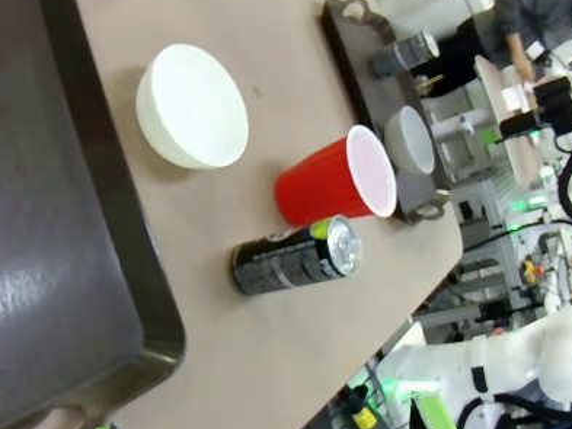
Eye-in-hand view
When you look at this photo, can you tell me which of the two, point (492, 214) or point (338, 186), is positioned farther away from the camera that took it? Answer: point (492, 214)
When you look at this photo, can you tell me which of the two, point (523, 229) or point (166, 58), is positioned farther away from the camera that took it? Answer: point (523, 229)
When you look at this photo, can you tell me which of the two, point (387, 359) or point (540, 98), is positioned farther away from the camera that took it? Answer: point (387, 359)
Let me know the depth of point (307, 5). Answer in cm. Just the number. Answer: 77.0
